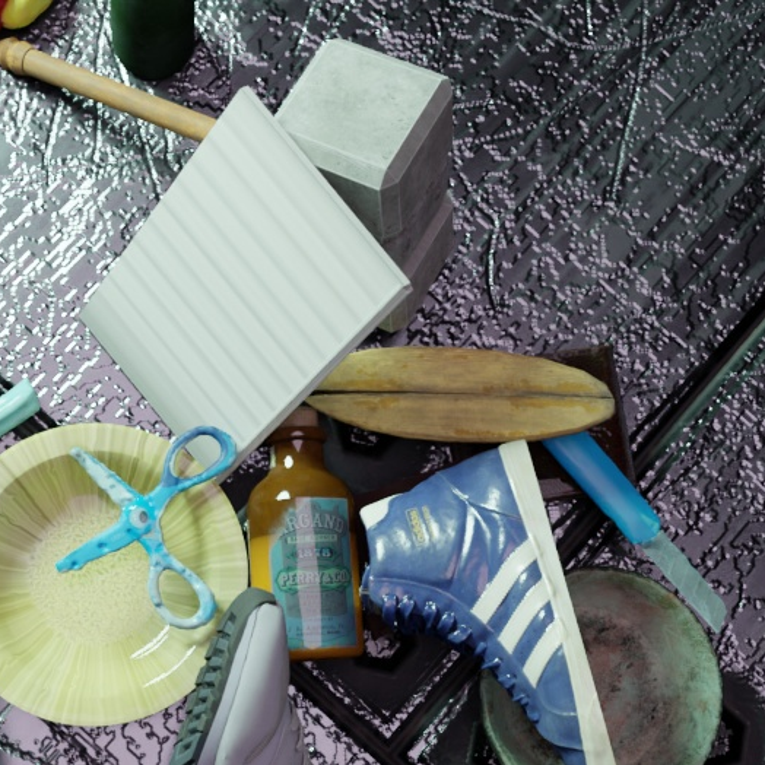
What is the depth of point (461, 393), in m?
0.822
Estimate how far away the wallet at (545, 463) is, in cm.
87.9
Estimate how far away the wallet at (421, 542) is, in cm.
85.6
